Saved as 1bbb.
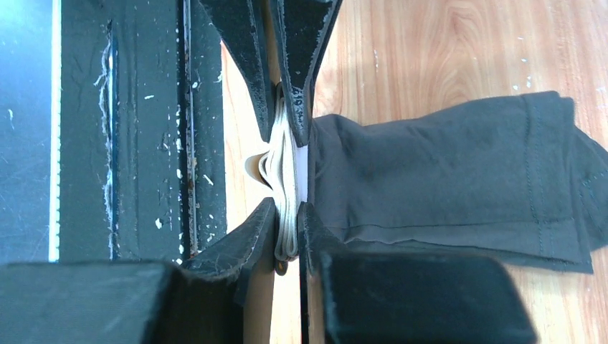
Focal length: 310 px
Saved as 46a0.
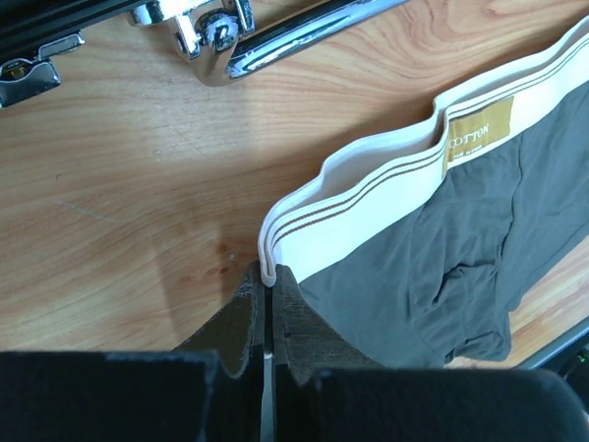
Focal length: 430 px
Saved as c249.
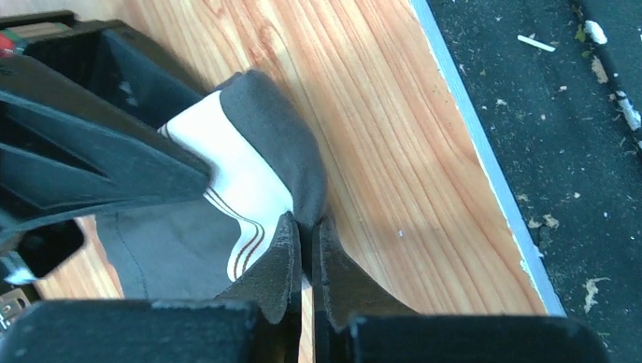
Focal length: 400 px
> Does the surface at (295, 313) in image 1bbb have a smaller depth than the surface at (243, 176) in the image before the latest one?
no
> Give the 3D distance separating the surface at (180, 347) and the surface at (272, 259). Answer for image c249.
6.7 centimeters
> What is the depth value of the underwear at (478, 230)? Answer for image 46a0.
25.0 centimeters
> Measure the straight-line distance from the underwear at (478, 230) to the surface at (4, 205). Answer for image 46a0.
23.1 centimeters
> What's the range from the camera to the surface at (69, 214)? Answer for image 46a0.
13.2 centimeters
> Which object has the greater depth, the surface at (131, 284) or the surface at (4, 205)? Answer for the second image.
the surface at (131, 284)
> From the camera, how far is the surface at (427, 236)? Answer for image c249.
15.0 centimeters
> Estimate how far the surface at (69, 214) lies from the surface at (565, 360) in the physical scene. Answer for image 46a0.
59.8 centimeters
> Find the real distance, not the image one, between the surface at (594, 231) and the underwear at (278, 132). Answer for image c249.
11.3 centimeters
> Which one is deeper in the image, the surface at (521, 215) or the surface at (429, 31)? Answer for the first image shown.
the surface at (429, 31)
